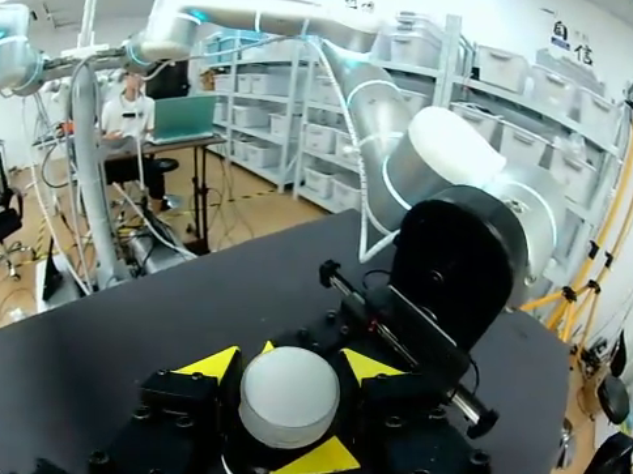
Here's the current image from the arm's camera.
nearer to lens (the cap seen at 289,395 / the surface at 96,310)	cap seen at 289,395
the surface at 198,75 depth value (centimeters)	329.6
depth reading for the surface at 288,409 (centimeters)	7.9
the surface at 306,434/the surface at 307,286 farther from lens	surface at 307,286
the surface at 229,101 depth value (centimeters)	294.5
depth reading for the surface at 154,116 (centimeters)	114.0
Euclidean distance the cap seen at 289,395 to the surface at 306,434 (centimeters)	1.6
